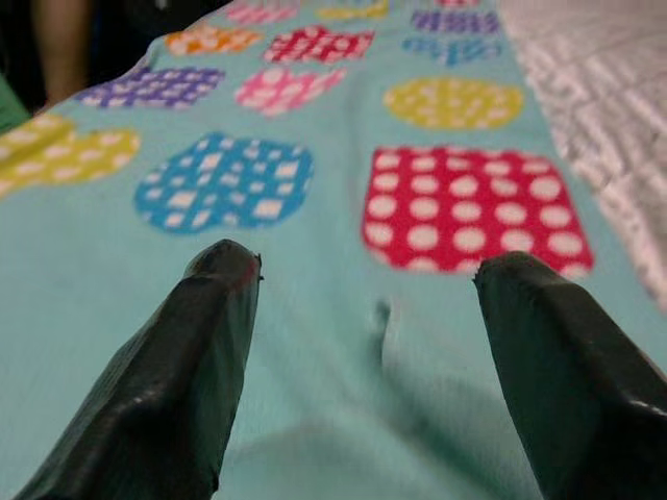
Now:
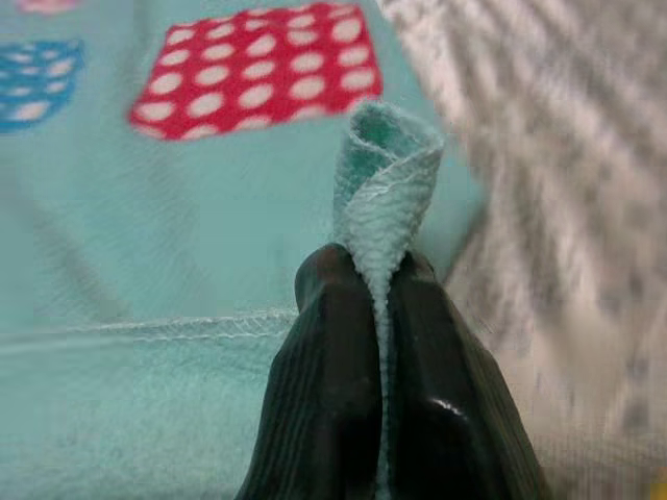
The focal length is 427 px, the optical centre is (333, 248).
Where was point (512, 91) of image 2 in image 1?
out of view
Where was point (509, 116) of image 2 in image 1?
out of view
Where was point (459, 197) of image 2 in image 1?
out of view
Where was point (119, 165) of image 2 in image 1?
[356, 284]
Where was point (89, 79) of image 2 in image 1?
[313, 187]
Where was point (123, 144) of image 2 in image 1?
[355, 262]
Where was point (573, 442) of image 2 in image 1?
out of view
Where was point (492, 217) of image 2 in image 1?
out of view
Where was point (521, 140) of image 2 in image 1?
out of view
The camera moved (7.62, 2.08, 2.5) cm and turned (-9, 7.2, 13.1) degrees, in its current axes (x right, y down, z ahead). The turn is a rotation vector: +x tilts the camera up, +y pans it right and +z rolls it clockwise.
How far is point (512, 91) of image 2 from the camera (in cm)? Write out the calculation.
Match in image 1: out of view, so can't triangulate
Estimated depth ≈ 21.0 cm
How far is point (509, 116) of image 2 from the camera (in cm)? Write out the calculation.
Match in image 1: out of view, so can't triangulate
Estimated depth ≈ 19.7 cm
